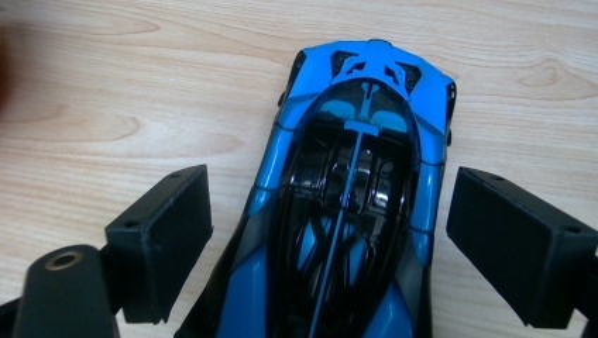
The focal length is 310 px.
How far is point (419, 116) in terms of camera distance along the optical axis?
0.095 metres

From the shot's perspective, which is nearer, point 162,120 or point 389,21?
point 162,120

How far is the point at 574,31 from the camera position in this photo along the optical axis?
163 mm

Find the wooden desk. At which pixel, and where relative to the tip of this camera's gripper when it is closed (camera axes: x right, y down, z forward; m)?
(106, 90), offset (-0.107, -0.046, 0.043)

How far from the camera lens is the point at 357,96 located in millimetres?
98

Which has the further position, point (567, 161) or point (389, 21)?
point (389, 21)

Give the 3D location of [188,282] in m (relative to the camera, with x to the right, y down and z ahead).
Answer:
(-0.041, 0.043, 0.114)

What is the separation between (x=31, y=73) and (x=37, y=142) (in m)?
0.045

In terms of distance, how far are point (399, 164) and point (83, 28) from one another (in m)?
0.191

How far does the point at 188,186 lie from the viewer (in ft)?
0.254

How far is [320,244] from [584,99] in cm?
15.4

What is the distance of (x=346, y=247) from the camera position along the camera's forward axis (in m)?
0.081

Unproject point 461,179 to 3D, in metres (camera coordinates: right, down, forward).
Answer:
(0.046, 0.003, 0.087)

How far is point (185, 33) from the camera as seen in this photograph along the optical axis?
0.559 ft

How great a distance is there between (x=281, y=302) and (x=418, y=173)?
52mm

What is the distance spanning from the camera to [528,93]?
5.80 inches

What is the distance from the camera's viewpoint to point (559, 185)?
0.419 ft

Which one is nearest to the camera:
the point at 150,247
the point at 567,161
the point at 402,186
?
the point at 150,247
